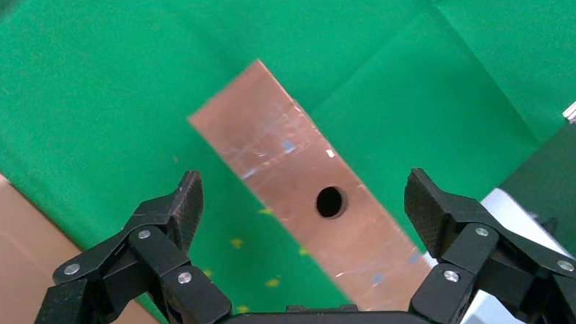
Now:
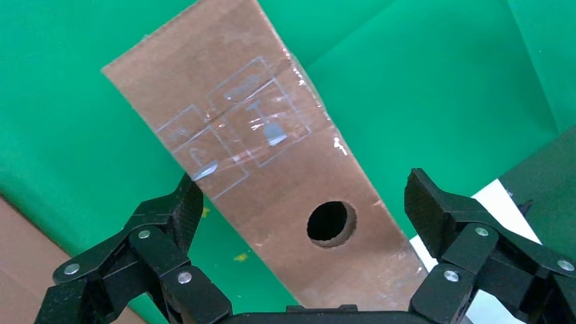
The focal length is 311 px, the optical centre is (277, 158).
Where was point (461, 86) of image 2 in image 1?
[447, 110]
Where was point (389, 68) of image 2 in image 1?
[387, 101]
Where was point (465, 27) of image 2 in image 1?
[439, 67]
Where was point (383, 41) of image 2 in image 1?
[379, 82]
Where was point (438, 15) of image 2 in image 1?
[417, 61]
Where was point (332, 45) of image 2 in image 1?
[341, 88]
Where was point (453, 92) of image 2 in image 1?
[441, 115]
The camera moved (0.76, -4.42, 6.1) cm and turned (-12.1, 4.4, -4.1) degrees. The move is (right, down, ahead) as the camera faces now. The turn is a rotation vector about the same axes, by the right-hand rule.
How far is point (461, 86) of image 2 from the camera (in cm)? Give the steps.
In image 1: (447, 110)
Lens distortion: small
With the camera's turn undone = (447, 110) rotated by (12.1, -4.4, 4.1) degrees = (430, 55)
Disparity in x = 430 - 461 = -31 px
Pixels from centre = 430 - 277 = 153 px
Depth = (focal length * move right - pixels from centre * move ahead) / disparity = (311 * 0.76 - 153 * 6.1) / (-31) = (236.36 - 933.3) / (-31) = -696.94 / (-31) = 22.5 cm
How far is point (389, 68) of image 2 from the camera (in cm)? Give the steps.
In image 1: (387, 101)
Lens distortion: small
With the camera's turn undone = (387, 101) rotated by (12.1, -4.4, 4.1) degrees = (373, 39)
Disparity in y = 39 - 68 = -29 px
Pixels from centre = 39 - 158 = -119 px
Depth = (focal length * move down - pixels from centre * move ahead) / disparity = (311 * (-4.42) - (-119) * 6.1) / (-29) = (-1374.62 - (-725.9)) / (-29) = -648.72 / (-29) = 22.4 cm
